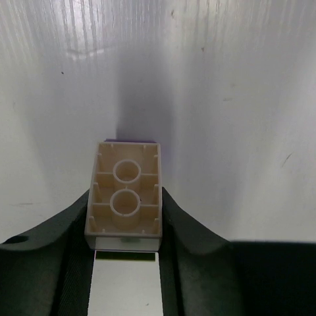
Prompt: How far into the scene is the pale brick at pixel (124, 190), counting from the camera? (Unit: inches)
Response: About 4.4 in

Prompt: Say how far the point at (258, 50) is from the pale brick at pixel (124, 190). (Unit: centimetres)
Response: About 9.4 cm

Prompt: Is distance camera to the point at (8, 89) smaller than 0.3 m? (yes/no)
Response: Yes

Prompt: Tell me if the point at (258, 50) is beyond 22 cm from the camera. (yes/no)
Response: No

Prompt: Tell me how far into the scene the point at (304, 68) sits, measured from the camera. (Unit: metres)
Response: About 0.135 m

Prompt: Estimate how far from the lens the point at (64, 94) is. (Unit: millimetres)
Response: About 138 mm

